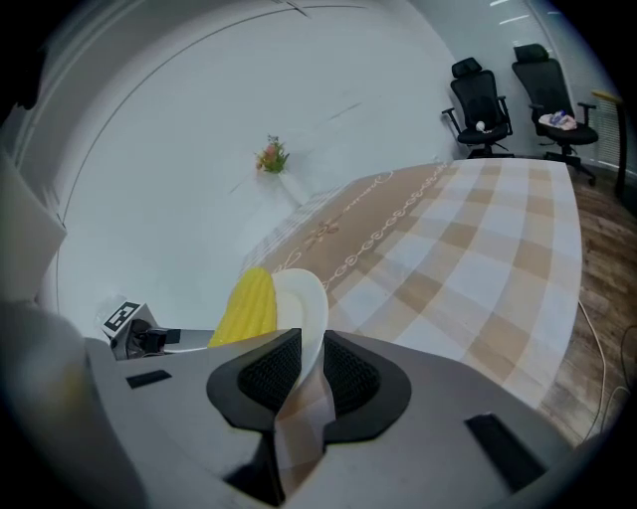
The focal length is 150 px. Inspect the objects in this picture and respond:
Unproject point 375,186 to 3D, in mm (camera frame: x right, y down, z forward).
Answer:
(144, -166, 334)

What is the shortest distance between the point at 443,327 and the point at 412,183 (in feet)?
0.83

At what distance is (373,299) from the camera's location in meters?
0.13

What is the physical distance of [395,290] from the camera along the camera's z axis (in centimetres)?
12.1

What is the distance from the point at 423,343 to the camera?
7.8cm

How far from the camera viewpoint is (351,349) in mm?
77

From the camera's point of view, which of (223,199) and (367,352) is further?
(223,199)

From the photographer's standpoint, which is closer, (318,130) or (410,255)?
(410,255)

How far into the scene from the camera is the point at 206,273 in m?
0.78

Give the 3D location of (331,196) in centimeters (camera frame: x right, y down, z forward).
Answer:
(5.7, -21.5, 53.1)

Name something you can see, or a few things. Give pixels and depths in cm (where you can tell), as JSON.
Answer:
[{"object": "plate", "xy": [305, 304]}, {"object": "small flower sprig", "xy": [271, 153], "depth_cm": 59.7}, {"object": "corn", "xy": [247, 308]}]

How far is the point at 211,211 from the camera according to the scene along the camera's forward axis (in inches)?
27.37

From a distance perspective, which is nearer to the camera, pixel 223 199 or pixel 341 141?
pixel 223 199

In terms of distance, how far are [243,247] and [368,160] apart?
3.116 feet

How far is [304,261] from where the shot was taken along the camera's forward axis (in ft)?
0.92

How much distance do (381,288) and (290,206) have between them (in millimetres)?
775

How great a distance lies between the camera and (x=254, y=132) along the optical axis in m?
0.63

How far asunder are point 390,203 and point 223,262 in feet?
2.90
